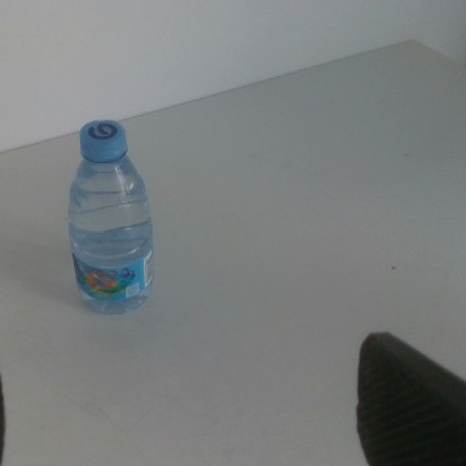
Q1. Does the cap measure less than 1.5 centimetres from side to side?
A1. no

